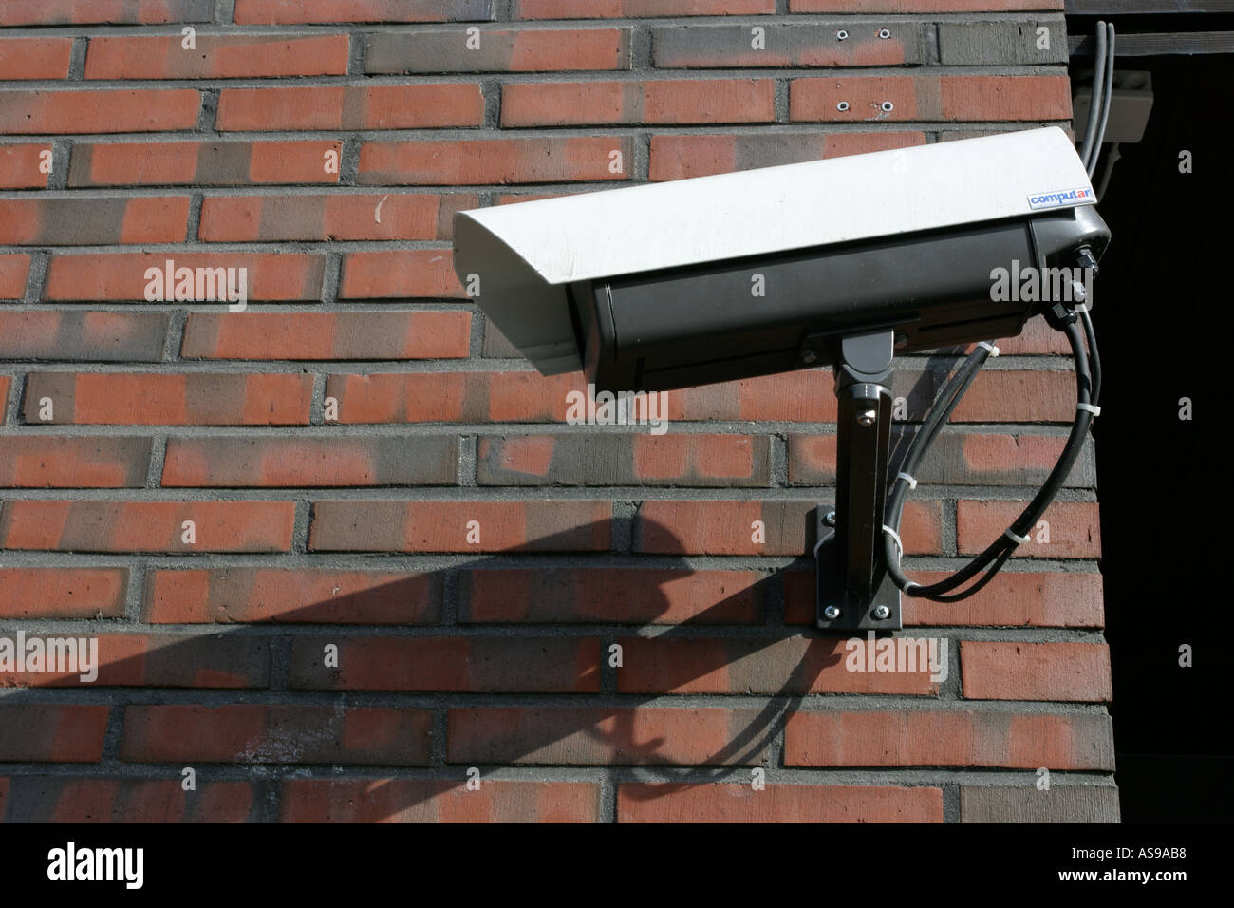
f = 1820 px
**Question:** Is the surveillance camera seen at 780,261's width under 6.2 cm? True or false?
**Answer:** false

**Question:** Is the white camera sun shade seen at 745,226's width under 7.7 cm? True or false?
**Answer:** false

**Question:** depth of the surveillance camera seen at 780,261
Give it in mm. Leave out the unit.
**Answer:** 1103

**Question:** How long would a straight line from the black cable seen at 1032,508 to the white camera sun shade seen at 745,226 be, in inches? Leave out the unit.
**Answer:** 10.5

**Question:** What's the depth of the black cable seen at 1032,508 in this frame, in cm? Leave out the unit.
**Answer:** 117.0

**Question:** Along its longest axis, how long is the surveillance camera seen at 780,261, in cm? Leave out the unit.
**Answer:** 37.8

